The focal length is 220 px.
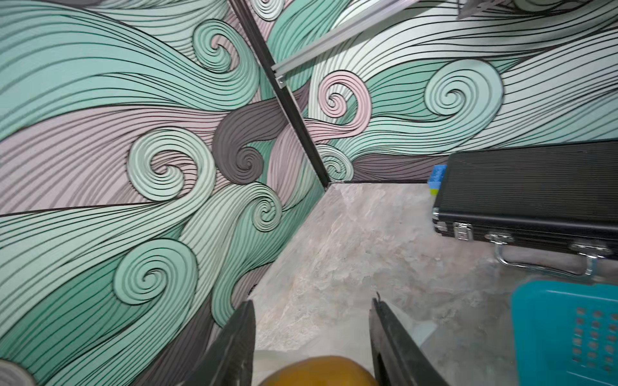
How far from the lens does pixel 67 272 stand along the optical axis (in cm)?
37.7

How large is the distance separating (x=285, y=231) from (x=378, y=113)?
0.45m

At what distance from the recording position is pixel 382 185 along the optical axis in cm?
64.2

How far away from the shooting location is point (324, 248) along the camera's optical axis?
547 millimetres

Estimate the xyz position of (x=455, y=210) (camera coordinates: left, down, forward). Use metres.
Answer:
(-0.250, 0.033, 0.387)

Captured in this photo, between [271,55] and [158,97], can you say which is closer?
[158,97]

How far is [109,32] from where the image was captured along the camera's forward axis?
41.2 cm

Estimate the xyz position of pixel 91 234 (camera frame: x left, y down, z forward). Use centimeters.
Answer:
(41.4, 7.4, 39.9)

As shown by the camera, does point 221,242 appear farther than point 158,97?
Yes

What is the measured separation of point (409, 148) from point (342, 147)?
0.20 meters

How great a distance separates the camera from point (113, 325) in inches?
16.63

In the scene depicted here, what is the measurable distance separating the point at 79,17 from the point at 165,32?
0.444 feet

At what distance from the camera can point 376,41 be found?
478 millimetres

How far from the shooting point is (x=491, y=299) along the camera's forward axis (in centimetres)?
32.4

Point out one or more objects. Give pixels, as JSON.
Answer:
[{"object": "potato", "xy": [318, 371]}]

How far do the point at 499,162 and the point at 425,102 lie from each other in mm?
190

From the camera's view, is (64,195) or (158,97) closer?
(64,195)

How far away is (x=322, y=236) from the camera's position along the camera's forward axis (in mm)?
586
